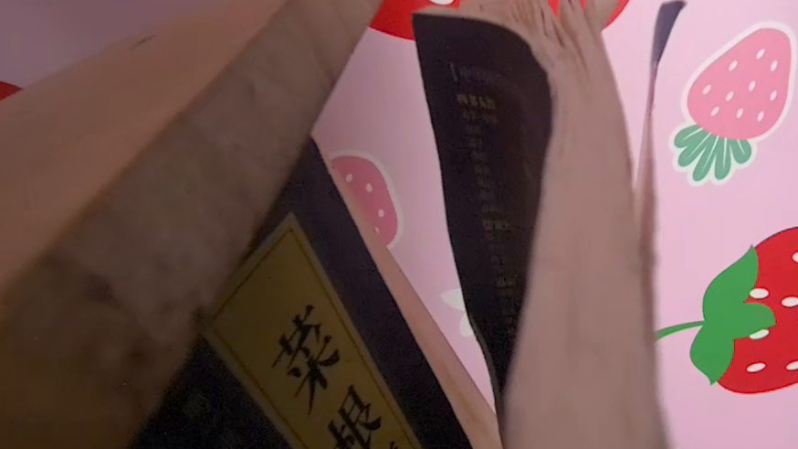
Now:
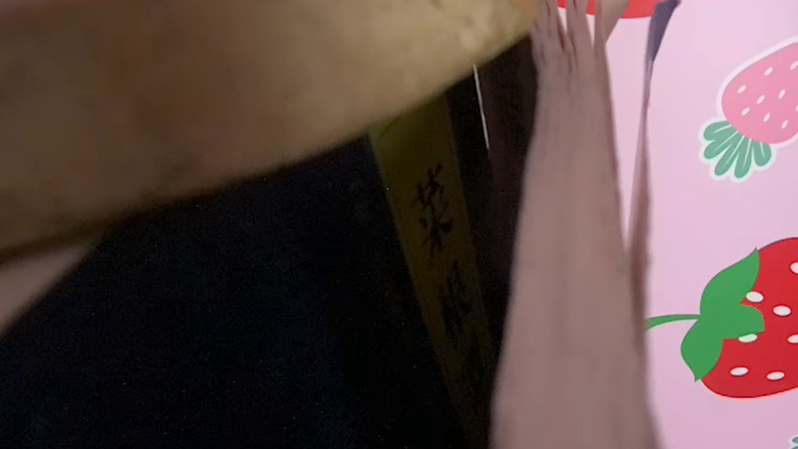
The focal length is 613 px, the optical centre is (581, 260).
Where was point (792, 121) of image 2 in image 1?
[768, 111]
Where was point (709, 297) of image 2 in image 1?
[712, 301]
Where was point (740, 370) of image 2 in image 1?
[756, 366]
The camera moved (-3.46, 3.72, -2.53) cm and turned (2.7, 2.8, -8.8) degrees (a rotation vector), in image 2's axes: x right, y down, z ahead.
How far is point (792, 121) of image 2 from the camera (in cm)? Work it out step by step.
Match in image 1: (768, 111)
Lens distortion: small, but non-square pixels can throw off triangulation
Depth by eye ~ 41.5 cm
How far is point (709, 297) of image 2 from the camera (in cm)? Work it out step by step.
Match in image 1: (712, 301)
Lens distortion: small
Corrected for the turn = (712, 301) rotated by (-2.7, -2.8, 8.8) degrees = (672, 347)
Parallax in y = 347 - 297 = 50 px
Pixels from centre = 347 - 260 = 87 px
Depth = (focal length * move down - pixels from centre * move ahead) / parallax = (613 * 3.72 - 87 * (-2.53)) / 50 = (2280.36 - (-220.11)) / 50 = 2500.47 / 50 = 50.0 cm
